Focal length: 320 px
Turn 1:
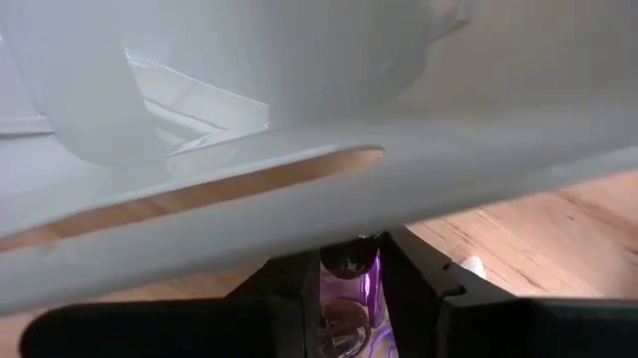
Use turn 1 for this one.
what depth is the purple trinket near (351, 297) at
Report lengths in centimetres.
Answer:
10.8
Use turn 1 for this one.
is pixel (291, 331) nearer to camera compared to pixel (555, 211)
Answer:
yes
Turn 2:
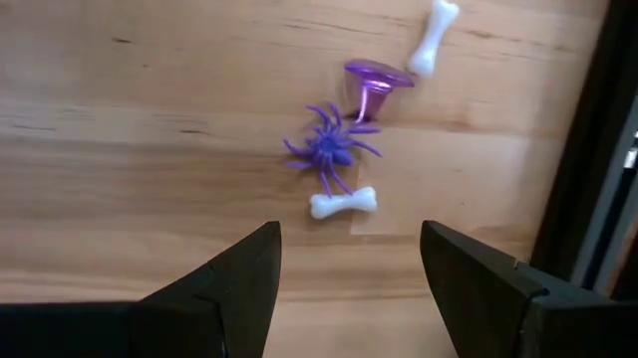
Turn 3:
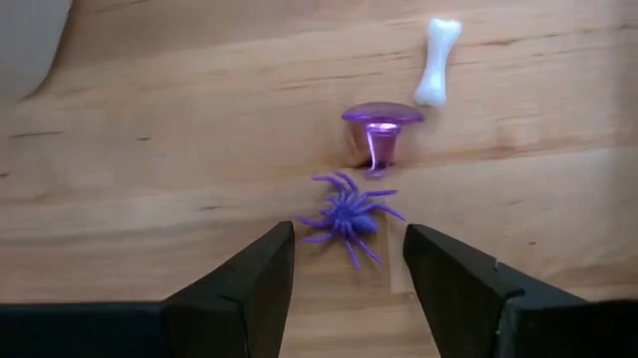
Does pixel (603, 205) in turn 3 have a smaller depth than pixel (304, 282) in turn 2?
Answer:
yes
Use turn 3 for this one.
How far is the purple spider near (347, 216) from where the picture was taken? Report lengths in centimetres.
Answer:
10.7
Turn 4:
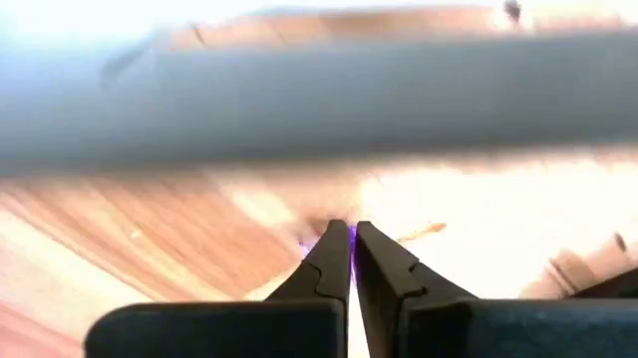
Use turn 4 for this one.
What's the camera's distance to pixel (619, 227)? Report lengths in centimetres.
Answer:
11.0
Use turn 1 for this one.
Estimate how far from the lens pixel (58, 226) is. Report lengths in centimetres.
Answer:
10.7
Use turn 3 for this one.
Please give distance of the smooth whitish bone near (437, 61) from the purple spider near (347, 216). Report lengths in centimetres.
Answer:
5.5
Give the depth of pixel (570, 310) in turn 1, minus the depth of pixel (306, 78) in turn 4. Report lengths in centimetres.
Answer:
-5.4
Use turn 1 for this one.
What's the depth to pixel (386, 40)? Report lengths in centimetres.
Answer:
9.8
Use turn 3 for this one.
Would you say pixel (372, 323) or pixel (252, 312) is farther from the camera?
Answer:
pixel (372, 323)
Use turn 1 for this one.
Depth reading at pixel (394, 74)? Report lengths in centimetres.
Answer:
10.0
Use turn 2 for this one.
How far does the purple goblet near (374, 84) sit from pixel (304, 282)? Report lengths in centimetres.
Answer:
8.1
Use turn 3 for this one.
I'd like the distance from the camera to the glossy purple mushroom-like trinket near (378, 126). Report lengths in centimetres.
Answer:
9.7
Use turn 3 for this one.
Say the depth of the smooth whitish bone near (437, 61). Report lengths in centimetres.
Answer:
9.4
